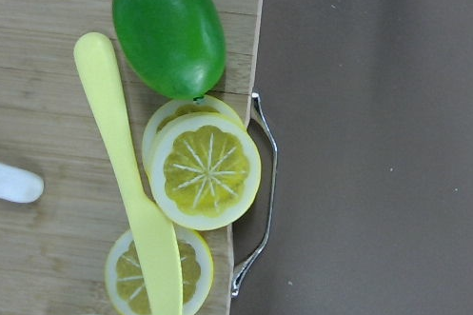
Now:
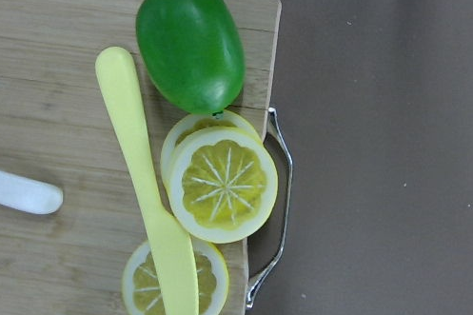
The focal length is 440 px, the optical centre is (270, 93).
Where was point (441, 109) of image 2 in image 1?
[427, 93]
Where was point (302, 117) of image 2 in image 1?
[286, 102]
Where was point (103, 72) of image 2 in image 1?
[81, 58]
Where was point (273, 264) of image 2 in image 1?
[258, 251]
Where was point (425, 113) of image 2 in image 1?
[411, 97]
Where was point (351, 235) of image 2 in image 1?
[337, 221]
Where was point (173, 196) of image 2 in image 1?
[155, 183]
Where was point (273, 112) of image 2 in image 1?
[257, 98]
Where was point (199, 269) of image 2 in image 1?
[183, 257]
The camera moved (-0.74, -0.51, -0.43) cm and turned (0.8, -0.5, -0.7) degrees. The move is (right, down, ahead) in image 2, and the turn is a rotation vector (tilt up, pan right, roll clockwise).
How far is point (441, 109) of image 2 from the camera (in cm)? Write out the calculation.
Same point in image 1: (427, 93)
Lens distortion: small
Without the rotation = (427, 93) rotated by (-0.8, 0.5, 0.7) degrees = (431, 101)
Disparity in x = 431 - 441 = -10 px
Pixels from centre = 431 - 270 = 161 px
Depth = (focal length * move right - pixels from centre * move ahead) / disparity = (440 * (-0.74) - 161 * (-0.43)) / (-10) = (-325.6 - (-69.23)) / (-10) = -256.37 / (-10) = 25.6 cm
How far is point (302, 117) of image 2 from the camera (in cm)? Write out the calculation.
Same point in image 1: (286, 102)
Lens distortion: small
Without the rotation = (286, 102) rotated by (-0.8, 0.5, 0.7) degrees = (290, 108)
Disparity in x = 290 - 302 = -12 px
Pixels from centre = 290 - 270 = 20 px
Depth = (focal length * move right - pixels from centre * move ahead) / disparity = (440 * (-0.74) - 20 * (-0.43)) / (-12) = (-325.6 - (-8.6)) / (-12) = -317 / (-12) = 26.4 cm
